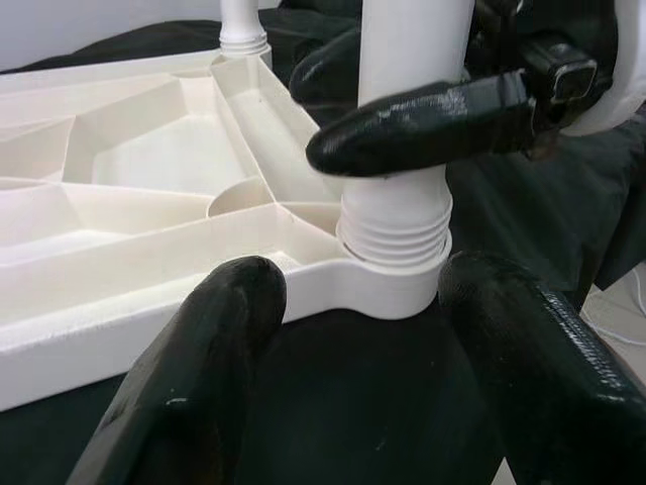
What depth does the camera see the point at [598, 356] at? Answer in a sentence.
Answer:
Measured from the camera, the point at [598, 356] is 5.5 centimeters away.
Please tell me whether the point at [609, 427] or the point at [182, 302] is farther from the camera. Answer in a sentence.
Answer:
Ranking the point at [609, 427] and the point at [182, 302] by depth, the farther comes out as the point at [182, 302].
Looking at this photo, what's the depth of the point at [587, 326]? Answer in a sentence.
Answer:
The depth of the point at [587, 326] is 6.0 centimeters.
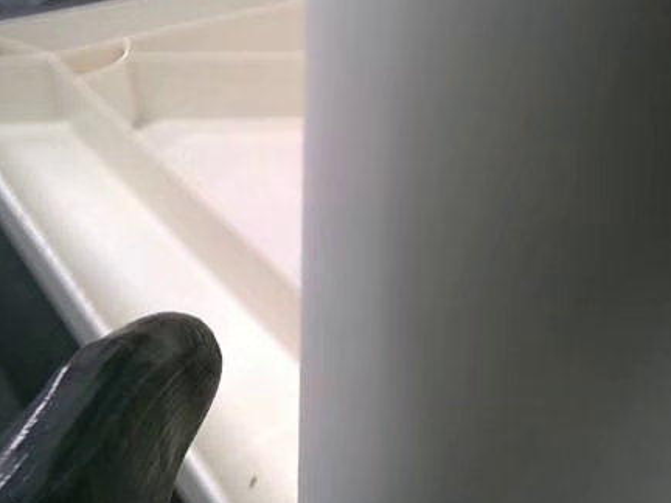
What depth does the camera see the point at [166, 488] at? Answer in a sentence.
Answer:
Measured from the camera, the point at [166, 488] is 7.6 centimeters away.
Please tell me whether the point at [463, 177] or the point at [115, 177] is farther from the camera. Answer in a sentence.
Answer:
Ranking the point at [463, 177] and the point at [115, 177] by depth, the farther comes out as the point at [115, 177].
Looking at this photo, what's the depth of the point at [173, 468]? Answer in a sentence.
Answer:
The depth of the point at [173, 468] is 7.8 centimeters.
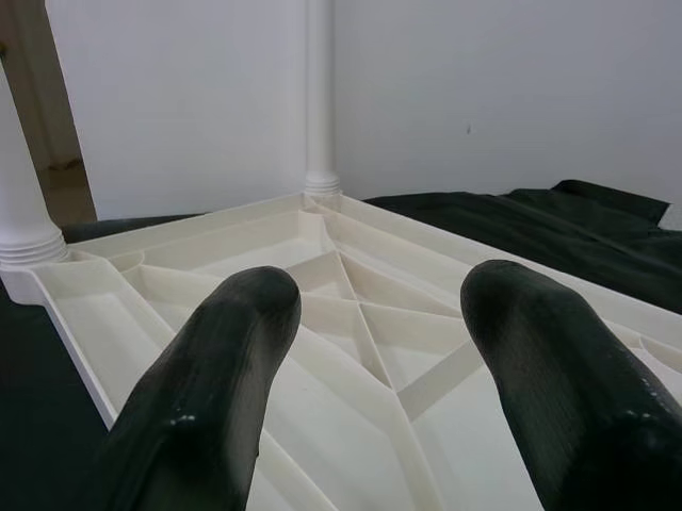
What depth does the camera see the point at [278, 93] at? Answer in a sentence.
Answer:
Measured from the camera, the point at [278, 93] is 51.0 centimeters away.
Please tell me whether the point at [329, 177] or the point at [162, 243] is farther from the camera. Answer in a sentence.
Answer:
Ranking the point at [329, 177] and the point at [162, 243] by depth, the farther comes out as the point at [329, 177].
Looking at this photo, what's the depth of the point at [129, 309]? Answer in a sentence.
Answer:
The depth of the point at [129, 309] is 32.7 centimeters.
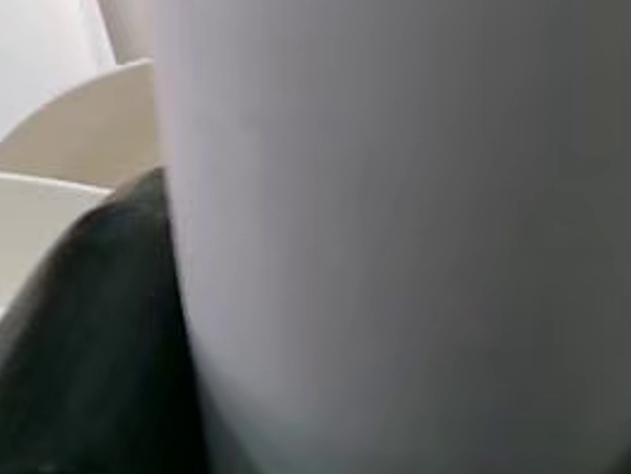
What depth does the camera see the point at [150, 311] at? Answer in a sentence.
Answer:
Measured from the camera, the point at [150, 311] is 6.5 centimeters away.
Looking at this photo, what's the depth of the point at [620, 378]? Answer in a sentence.
Answer:
The depth of the point at [620, 378] is 6.0 centimeters.
